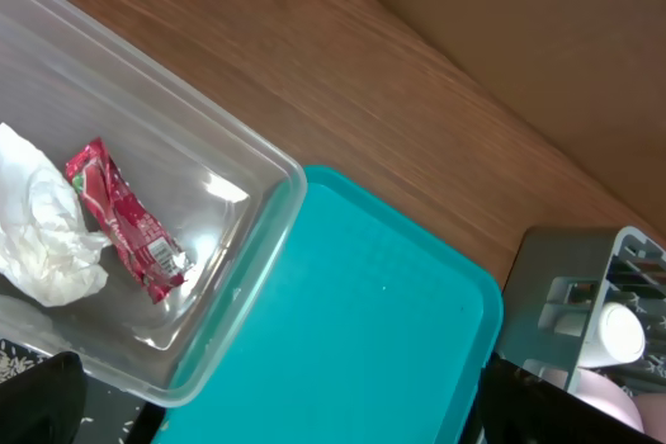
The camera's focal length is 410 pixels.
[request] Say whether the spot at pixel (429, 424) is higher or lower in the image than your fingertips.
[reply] lower
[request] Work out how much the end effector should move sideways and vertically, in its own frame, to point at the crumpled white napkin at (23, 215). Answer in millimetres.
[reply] 187 mm to the left, 47 mm down
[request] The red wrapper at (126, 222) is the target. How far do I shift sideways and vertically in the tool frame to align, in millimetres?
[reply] 124 mm to the left, 64 mm down
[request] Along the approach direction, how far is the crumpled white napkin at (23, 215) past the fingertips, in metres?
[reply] 0.20 m
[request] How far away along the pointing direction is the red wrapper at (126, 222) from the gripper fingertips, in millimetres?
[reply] 219 mm
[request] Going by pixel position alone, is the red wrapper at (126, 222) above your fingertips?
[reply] yes
